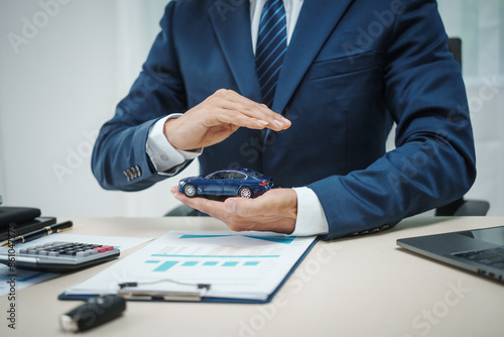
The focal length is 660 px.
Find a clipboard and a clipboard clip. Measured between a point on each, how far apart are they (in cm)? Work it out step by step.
Clipboard: pixel (189, 292), depth ≈ 75.0 cm
Clipboard clip: pixel (162, 294), depth ≈ 75.5 cm
Offset in the image plane ≈ 3.1 cm
Depth offset = 75.5 − 75.0 = 0.5 cm
Total distance = √(offset in the image plane² + depth offset²) = √(3.1² + 0.5²) = 3.1 cm
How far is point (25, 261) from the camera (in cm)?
84.5
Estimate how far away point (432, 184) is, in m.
1.02
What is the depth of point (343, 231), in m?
0.96
